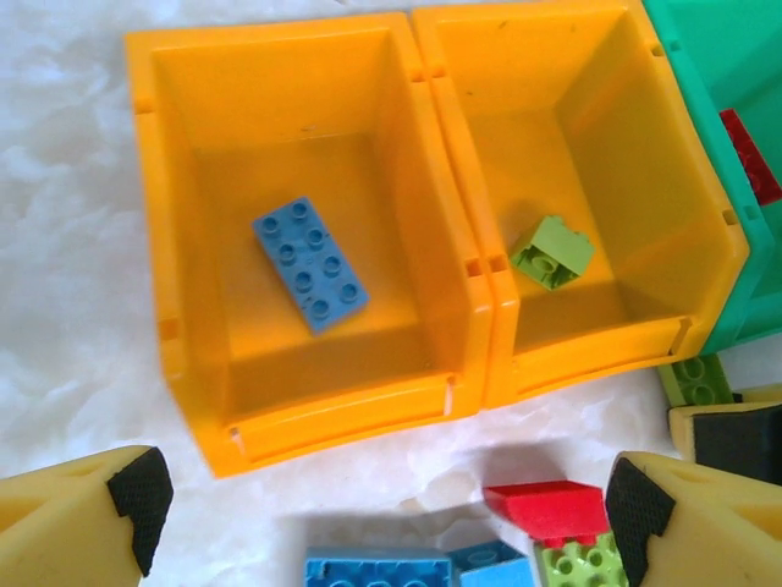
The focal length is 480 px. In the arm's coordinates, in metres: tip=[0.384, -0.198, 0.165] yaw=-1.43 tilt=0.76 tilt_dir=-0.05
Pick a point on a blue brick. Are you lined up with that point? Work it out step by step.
Blue brick: at (312, 263)
Going straight down, the gripper lands at: (331, 452)
Gap right in the image ~ -0.015 m
Gap up in the image ~ 0.090 m
Image right, in the arm's axes = (cos(yaw), sin(yaw)) = (cos(-1.43), sin(-1.43)) = (0.140, -0.990)
Image up, in the arm's axes = (-sin(yaw), cos(yaw)) = (0.990, 0.140)
Move = gap right * image right + gap up * image up = -0.015 * (0.140, -0.990) + 0.090 * (0.990, 0.140) = (0.087, 0.027) m
New position = tip + move = (0.384, -0.198) + (0.087, 0.027) = (0.471, -0.171) m
Distance to move = sqrt(0.087**2 + 0.027**2) = 0.091 m
Lined up (within 0.02 m)? 0.091 >= 0.02, so no
